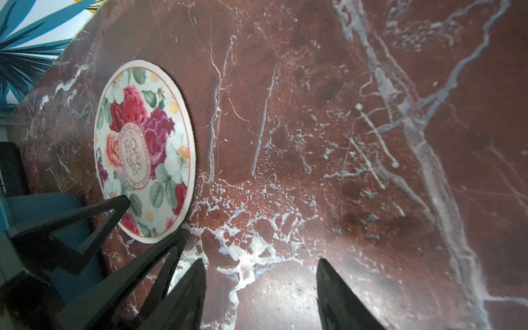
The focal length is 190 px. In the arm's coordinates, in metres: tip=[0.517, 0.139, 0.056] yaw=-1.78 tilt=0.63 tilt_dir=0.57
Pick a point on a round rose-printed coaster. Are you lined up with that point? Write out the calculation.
Round rose-printed coaster: pixel (143, 138)
Going straight down, the gripper lands at: (284, 239)
Gap right in the image ≈ -0.150 m
Gap up in the image ≈ 0.070 m
Image right, in the arm's axes = (cos(yaw), sin(yaw)) = (cos(-1.78), sin(-1.78)) = (-0.208, -0.978)
Image up, in the arm's axes = (-sin(yaw), cos(yaw)) = (0.978, -0.208)
Move = gap right × image right + gap up × image up = -0.150 × (-0.208, -0.978) + 0.070 × (0.978, -0.208) = (0.100, 0.132) m
Target = tip + move = (0.517, 0.139) + (0.100, 0.132) = (0.617, 0.271) m
Distance to move = √(0.100² + 0.132²) = 0.166 m
Lined up (within 0.02 m)? 0.166 ≥ 0.02, so no
